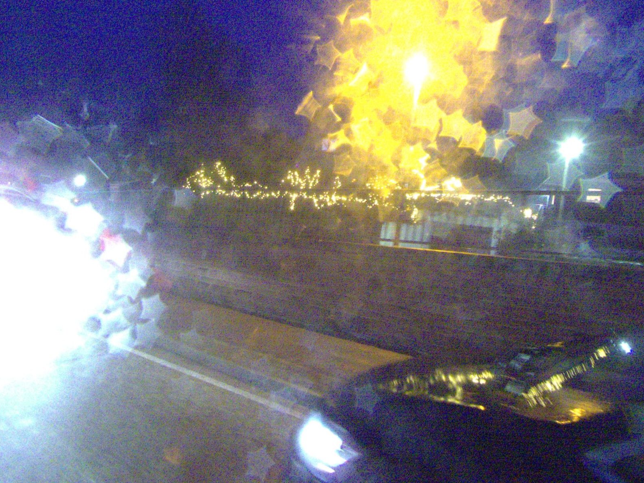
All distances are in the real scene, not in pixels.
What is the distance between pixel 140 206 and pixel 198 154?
80.6 ft

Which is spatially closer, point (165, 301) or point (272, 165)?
point (165, 301)

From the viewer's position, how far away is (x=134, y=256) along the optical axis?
1087cm

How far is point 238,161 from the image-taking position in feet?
69.2

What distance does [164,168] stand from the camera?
121 feet

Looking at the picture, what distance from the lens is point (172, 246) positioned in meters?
9.89

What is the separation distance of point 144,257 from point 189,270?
6.66 ft

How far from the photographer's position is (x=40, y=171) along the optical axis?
14.4ft

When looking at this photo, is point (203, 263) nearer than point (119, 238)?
Yes

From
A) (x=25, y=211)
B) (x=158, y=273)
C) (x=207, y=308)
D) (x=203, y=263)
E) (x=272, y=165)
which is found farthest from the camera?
(x=272, y=165)

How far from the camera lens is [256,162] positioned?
69.1 feet

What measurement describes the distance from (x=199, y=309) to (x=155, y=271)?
2264 mm

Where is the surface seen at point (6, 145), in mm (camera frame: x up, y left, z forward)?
(962, 3287, 3989)

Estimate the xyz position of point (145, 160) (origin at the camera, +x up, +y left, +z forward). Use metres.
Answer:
(6.80, 15.49, 34.09)

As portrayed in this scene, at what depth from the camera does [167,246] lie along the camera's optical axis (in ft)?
33.0

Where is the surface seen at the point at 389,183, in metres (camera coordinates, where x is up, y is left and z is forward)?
(2.67, -3.20, 19.28)

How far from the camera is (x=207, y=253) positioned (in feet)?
29.9

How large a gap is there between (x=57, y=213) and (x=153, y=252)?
19.2ft

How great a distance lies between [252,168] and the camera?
67.8 feet

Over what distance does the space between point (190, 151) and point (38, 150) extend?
33.6m

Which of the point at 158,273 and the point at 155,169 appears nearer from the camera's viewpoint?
the point at 158,273

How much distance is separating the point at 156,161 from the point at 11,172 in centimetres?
3865

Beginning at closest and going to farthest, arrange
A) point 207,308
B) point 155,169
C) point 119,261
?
point 207,308, point 119,261, point 155,169
